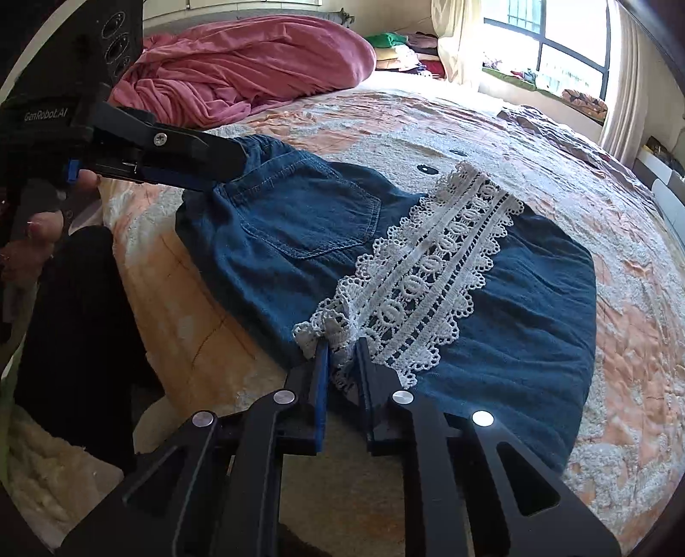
Prompt: Let me know the depth of the surface at (369, 300). (Unit: cm)
Response: about 13.8 centimeters

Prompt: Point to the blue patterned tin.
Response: no blue patterned tin in this image

Prompt: Work out how far the surface at (290, 277) is from the camera's viewpoint. (Unit: cm)
Response: about 15.2 centimeters

Prompt: The pink blanket located at (256, 64) is how far from the camera? (Unit: cm)
Response: about 54.5 centimeters

